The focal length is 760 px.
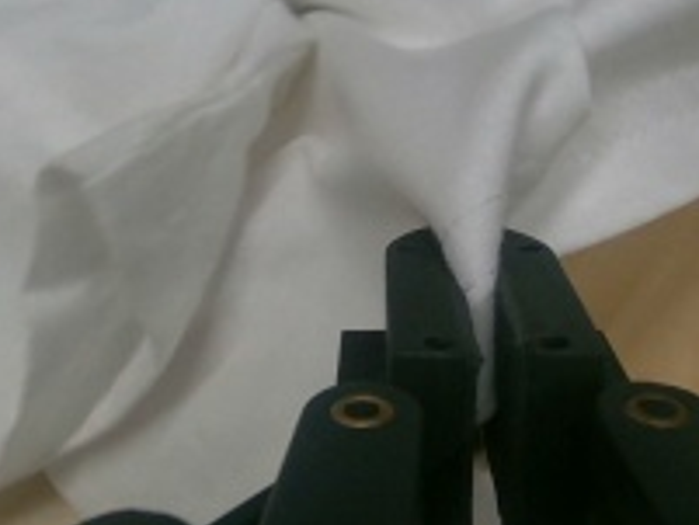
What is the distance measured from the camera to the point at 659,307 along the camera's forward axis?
157mm

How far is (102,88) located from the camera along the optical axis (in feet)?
0.518

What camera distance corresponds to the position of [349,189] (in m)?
0.142

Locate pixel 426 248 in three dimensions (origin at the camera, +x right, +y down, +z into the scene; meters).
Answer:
(0.010, -0.002, 0.101)

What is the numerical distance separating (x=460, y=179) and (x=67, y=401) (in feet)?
0.256

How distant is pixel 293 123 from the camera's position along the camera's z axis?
153 mm

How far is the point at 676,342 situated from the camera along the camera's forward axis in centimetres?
15.4

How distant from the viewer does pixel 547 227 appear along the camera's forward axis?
11.7 centimetres

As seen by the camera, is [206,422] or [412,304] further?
[206,422]

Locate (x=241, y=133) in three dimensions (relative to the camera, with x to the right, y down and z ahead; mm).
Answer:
(-21, -25, 149)

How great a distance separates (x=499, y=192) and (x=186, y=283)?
0.068 meters

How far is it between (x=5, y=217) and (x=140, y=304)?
0.037 meters

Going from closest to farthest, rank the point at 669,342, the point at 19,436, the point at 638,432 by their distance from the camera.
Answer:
the point at 638,432 → the point at 19,436 → the point at 669,342

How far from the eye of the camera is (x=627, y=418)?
0.069m

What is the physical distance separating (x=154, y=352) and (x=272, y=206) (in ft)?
0.122

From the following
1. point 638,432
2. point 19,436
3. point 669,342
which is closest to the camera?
point 638,432

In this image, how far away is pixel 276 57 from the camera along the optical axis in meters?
0.147

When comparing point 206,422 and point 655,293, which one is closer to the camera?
point 206,422

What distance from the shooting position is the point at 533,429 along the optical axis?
76 millimetres

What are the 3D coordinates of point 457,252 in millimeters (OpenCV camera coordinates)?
(14, -1, 98)
